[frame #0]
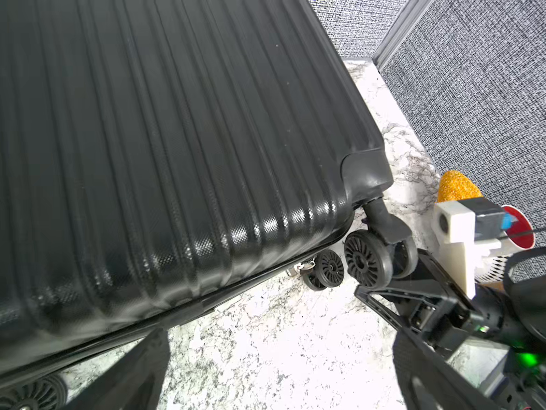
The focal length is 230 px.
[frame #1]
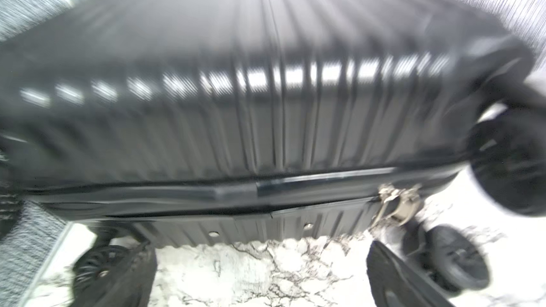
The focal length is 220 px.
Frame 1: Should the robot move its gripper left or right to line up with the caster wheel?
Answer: left
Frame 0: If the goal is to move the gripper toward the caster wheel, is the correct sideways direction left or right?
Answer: right
